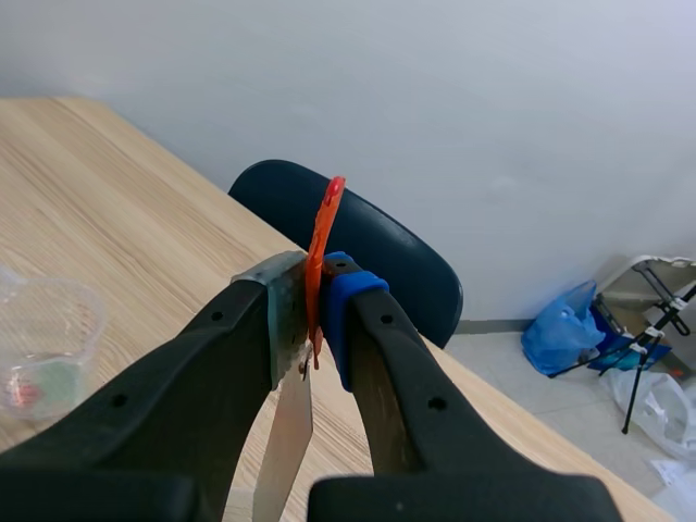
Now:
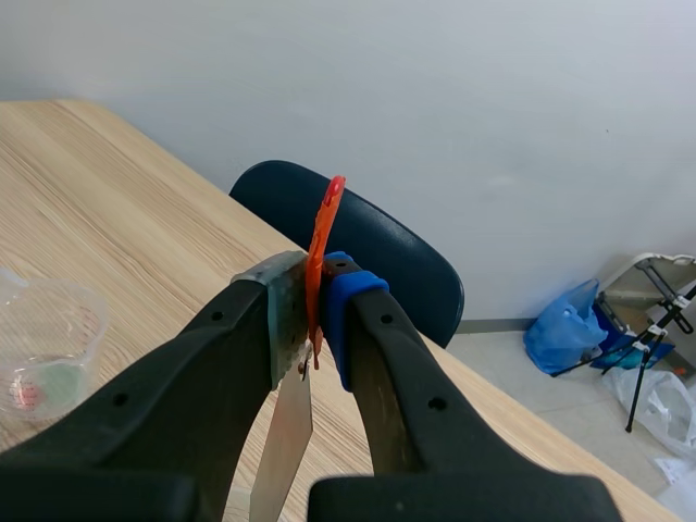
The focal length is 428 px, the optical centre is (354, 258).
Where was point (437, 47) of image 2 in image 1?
[437, 47]
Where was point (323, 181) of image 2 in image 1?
[323, 180]
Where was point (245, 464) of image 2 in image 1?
[245, 465]
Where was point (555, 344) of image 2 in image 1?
[552, 345]
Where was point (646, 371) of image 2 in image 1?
[643, 372]
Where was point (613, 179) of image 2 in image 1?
[612, 181]
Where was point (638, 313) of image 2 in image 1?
[636, 315]
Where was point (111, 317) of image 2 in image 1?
[109, 315]
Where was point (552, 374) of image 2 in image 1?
[550, 375]
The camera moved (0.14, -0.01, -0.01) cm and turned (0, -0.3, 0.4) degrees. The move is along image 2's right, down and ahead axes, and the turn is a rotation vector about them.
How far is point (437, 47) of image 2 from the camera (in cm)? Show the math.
In image 1: (437, 47)
Lens distortion: small
With the camera's turn undone = (437, 47) rotated by (0, 0.3, -0.4) degrees = (438, 46)
Shift in x = 438 - 437 = 1 px, too small to triangulate
Estimated depth ≈ 93.8 cm
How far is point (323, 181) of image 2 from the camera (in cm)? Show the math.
In image 1: (323, 180)
Lens distortion: small
With the camera's turn undone = (323, 180) rotated by (0, 0.3, -0.4) degrees = (325, 180)
Shift in x = 325 - 323 = 2 px, too small to triangulate
Estimated depth ≈ 70.5 cm
